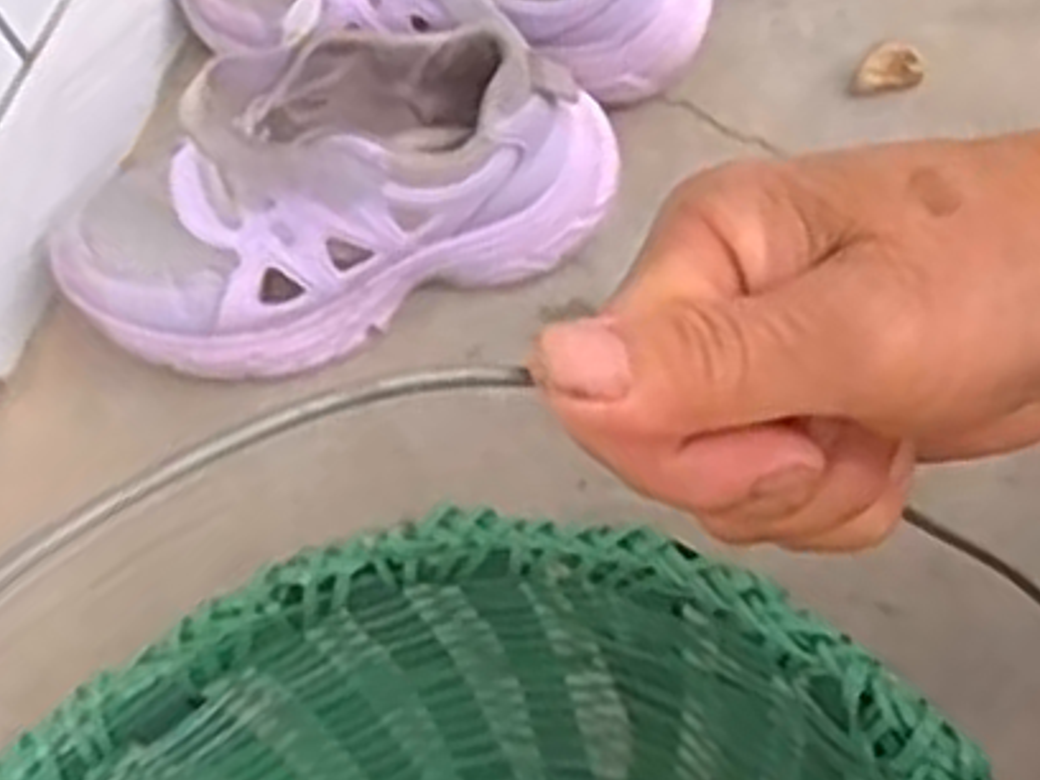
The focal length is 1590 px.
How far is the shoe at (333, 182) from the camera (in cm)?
61.2
